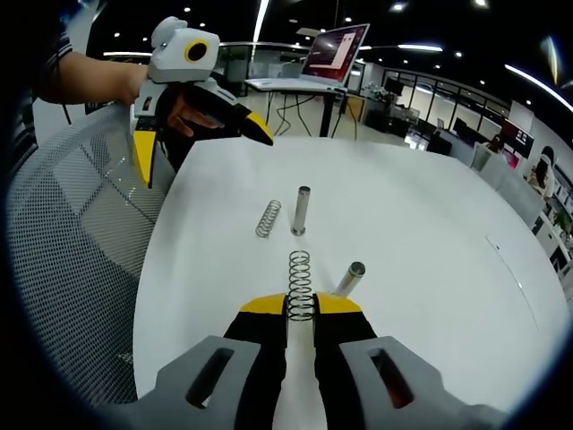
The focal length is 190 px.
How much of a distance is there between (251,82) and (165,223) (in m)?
0.505

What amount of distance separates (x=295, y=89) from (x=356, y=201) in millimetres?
351

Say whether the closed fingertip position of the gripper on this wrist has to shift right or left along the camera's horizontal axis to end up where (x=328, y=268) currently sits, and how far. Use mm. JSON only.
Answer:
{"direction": "right", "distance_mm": 30}

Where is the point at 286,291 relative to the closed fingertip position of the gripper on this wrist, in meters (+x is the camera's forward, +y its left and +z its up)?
(0.036, 0.011, -0.011)

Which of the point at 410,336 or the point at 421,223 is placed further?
the point at 421,223

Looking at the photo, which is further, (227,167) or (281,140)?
(281,140)

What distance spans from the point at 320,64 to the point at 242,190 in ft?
1.943

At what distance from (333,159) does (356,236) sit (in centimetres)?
22.7

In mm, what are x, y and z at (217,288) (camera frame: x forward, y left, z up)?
(153, 71, -71)

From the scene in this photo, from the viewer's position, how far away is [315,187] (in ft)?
0.995

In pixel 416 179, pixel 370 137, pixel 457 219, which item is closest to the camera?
pixel 457 219

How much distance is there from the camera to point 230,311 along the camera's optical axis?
138 mm

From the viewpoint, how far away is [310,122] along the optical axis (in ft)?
11.282

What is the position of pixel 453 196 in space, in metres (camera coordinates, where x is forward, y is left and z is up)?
(0.367, -0.415, 0.038)

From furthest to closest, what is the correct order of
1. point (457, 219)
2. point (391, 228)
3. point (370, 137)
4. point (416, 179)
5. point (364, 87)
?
point (364, 87), point (370, 137), point (416, 179), point (457, 219), point (391, 228)

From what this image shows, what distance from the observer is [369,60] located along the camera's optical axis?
13.648 feet

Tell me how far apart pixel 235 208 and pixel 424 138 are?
18.184 feet

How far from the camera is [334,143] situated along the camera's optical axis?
0.491 m

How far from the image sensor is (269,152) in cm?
39.6

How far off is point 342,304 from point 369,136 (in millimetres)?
4260

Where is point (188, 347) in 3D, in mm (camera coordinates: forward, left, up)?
(104, 85, -109)

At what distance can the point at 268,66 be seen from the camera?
4207 millimetres

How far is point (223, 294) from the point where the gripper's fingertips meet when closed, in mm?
74

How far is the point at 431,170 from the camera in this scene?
0.481 metres

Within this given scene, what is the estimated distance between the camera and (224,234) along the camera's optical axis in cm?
20.5

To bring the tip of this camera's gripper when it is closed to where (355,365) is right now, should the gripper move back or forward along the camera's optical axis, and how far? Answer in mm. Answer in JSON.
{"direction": "back", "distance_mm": 83}

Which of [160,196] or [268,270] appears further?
[160,196]
